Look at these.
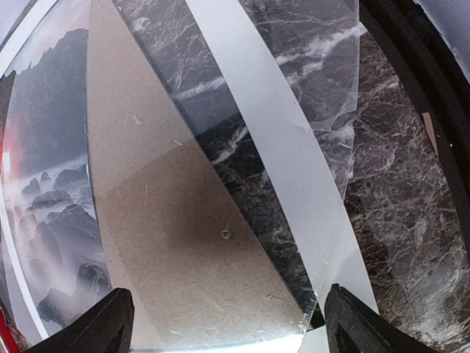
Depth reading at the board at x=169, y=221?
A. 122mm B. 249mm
A
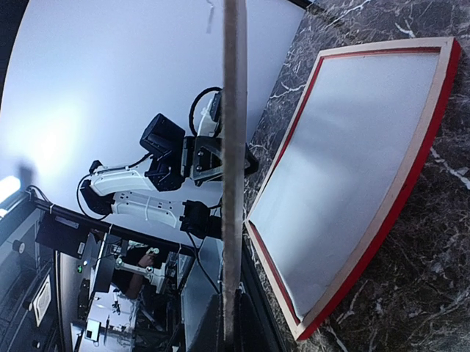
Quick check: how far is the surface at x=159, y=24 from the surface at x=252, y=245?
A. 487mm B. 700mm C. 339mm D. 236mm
B
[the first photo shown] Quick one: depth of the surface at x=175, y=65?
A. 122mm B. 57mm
A
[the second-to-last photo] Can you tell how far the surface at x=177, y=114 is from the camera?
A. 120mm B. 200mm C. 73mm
A
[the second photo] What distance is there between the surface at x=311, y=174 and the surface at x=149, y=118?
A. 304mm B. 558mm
B
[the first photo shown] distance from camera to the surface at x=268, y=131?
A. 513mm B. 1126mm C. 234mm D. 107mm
D
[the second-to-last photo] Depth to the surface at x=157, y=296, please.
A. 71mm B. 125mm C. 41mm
B
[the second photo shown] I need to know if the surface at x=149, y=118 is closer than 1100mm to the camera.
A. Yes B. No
A
